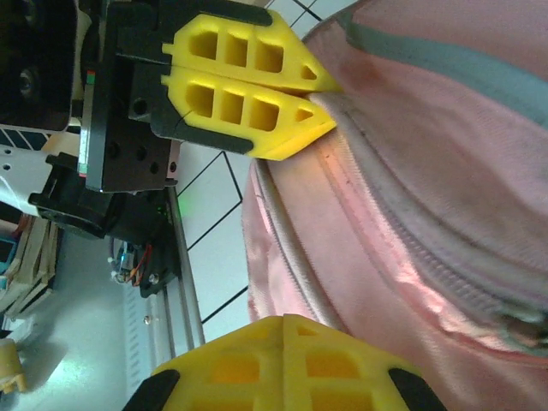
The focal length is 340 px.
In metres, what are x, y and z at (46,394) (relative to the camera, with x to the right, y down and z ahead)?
(-0.344, 0.281, 0.507)

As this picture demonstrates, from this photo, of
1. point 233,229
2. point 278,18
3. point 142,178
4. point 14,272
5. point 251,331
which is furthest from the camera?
point 14,272

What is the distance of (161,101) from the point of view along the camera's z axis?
0.407 ft

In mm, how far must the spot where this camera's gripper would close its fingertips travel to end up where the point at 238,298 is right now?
250

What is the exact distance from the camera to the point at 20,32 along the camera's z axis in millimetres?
96

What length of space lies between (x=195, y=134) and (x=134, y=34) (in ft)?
0.13

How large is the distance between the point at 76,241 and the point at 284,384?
28.28 inches

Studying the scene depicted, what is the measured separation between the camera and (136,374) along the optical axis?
15.34 inches

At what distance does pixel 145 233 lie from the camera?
1.453 feet

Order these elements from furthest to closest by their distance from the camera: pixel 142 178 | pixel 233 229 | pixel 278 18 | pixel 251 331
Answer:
1. pixel 233 229
2. pixel 142 178
3. pixel 278 18
4. pixel 251 331

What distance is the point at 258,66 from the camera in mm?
122

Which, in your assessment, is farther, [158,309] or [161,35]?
[158,309]

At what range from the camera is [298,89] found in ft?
0.40

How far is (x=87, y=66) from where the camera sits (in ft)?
0.42

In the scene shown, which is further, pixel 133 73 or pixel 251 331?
pixel 133 73

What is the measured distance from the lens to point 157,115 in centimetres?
12.5

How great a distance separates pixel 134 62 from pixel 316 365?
0.12m

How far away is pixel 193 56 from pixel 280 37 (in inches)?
1.25

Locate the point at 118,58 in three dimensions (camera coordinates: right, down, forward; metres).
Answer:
(-0.057, -0.055, 0.123)

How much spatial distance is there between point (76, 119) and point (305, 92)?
0.09 m

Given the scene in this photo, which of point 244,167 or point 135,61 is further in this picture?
point 244,167

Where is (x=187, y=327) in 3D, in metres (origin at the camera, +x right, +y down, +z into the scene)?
(-0.093, 0.128, 0.366)

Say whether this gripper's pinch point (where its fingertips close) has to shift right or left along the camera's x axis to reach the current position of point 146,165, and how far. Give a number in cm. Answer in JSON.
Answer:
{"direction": "left", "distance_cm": 5.9}

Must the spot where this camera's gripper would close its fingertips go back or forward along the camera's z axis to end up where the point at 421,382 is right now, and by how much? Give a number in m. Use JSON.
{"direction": "back", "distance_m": 0.034}

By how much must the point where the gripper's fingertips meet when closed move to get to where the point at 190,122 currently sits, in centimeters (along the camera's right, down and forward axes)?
(-3.3, -6.6, 3.1)

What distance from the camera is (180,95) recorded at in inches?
4.82

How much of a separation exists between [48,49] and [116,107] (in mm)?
27
